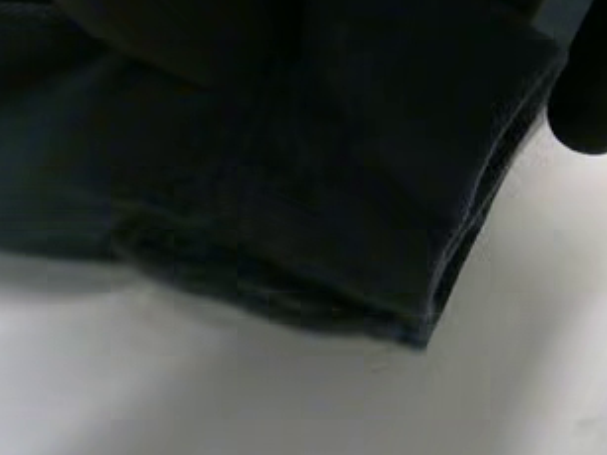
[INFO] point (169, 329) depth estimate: 6.1 inches.
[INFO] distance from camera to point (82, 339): 5.9 inches.
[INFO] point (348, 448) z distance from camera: 5.9 inches.
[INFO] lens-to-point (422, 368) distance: 6.5 inches.
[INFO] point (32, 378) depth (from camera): 5.6 inches.
